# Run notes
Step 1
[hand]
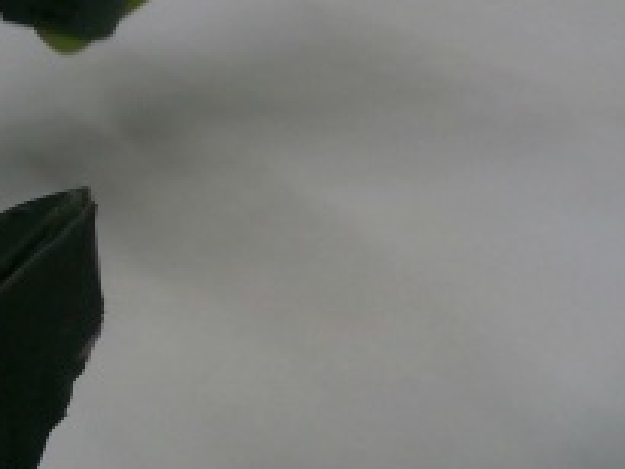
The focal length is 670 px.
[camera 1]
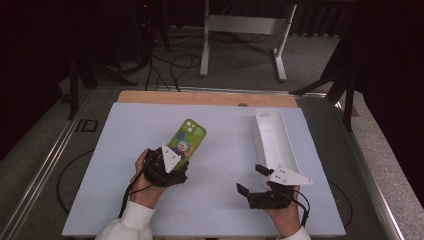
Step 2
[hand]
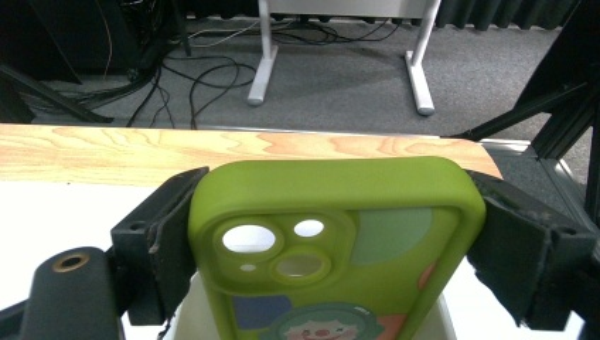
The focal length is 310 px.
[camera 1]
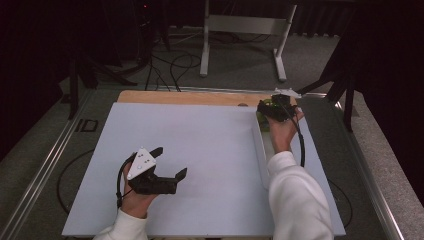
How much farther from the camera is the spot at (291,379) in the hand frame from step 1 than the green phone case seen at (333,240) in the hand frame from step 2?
154 mm
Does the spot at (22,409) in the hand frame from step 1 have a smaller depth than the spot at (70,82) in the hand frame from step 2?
yes
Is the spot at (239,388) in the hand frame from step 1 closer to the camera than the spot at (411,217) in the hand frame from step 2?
no
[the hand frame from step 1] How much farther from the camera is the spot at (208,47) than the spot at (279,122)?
66 mm
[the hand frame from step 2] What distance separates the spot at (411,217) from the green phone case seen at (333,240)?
20 mm
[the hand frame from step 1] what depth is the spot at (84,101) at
375 mm
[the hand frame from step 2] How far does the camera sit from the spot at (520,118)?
1069 mm
